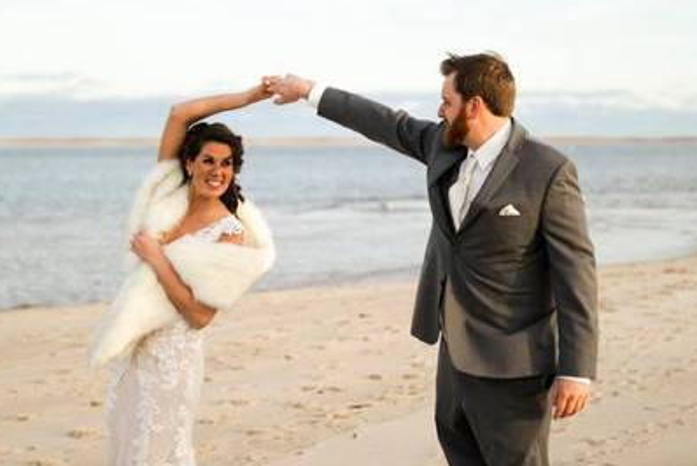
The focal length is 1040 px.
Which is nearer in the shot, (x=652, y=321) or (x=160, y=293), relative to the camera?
(x=160, y=293)

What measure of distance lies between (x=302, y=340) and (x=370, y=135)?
810 cm

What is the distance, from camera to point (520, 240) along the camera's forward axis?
3.99 m

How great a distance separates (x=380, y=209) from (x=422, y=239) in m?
13.2

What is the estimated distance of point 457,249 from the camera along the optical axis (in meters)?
4.12

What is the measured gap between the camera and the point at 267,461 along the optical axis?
7457mm

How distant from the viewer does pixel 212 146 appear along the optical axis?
4464 millimetres

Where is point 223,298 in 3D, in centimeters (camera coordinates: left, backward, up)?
(54, -448, -28)

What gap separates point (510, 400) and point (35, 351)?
9.14 meters

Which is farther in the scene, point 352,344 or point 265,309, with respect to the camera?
point 265,309

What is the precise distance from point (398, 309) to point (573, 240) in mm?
10934

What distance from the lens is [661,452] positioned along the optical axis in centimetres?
727

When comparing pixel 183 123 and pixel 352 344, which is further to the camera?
pixel 352 344

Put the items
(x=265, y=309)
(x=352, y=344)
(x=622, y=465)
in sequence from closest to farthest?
(x=622, y=465)
(x=352, y=344)
(x=265, y=309)

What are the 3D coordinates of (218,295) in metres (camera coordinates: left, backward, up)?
(0.56, -4.47, -0.26)

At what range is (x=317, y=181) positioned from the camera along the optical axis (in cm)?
7380

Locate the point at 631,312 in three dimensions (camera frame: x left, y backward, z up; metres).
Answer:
(-3.68, -13.50, -1.03)

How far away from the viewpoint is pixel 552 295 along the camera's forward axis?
159 inches

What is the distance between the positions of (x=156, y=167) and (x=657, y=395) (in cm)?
588

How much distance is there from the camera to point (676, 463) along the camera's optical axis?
23.0 ft

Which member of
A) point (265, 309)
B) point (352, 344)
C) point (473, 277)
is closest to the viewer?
point (473, 277)

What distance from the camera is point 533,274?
4.05 meters

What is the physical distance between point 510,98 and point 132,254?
70.5 inches
